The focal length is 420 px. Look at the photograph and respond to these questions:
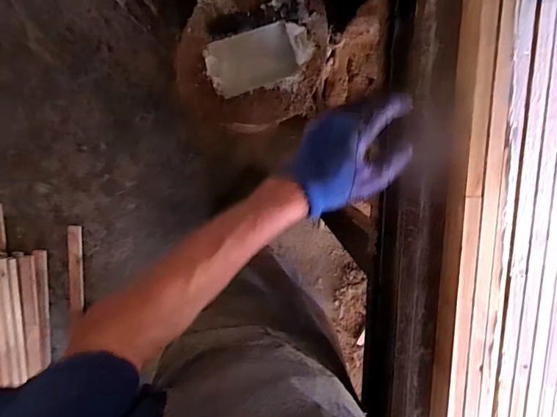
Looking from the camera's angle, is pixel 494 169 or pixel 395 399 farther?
pixel 395 399

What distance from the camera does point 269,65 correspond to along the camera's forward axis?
857 millimetres

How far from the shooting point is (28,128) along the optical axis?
122.8cm

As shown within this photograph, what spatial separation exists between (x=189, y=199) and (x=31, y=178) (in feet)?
1.562

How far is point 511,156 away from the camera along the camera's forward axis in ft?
1.434

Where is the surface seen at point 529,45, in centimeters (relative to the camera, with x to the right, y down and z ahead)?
(25.3, -16.4, 41.5)

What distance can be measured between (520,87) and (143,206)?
1143 millimetres

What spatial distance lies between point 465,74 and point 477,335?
0.953 feet

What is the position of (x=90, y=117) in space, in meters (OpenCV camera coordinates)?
(-0.573, -0.277, 1.271)

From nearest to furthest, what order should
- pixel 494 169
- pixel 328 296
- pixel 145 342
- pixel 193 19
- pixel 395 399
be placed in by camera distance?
pixel 145 342
pixel 494 169
pixel 395 399
pixel 193 19
pixel 328 296

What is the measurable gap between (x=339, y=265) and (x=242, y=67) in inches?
32.24

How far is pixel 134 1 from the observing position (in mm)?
1213

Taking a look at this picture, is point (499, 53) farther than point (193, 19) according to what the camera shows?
No

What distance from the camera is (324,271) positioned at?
1445 millimetres

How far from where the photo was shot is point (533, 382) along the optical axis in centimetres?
49.4

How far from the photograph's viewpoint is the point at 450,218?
0.480m

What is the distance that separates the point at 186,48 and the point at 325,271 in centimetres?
89.0

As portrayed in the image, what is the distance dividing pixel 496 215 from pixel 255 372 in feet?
0.987

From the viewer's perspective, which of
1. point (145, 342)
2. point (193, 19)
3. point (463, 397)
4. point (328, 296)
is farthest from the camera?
point (328, 296)

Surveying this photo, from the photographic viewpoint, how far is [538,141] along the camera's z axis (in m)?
0.436

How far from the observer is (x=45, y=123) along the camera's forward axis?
1245 millimetres

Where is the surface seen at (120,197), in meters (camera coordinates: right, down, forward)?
(-0.504, -0.034, 1.334)

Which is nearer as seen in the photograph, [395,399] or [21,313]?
[395,399]
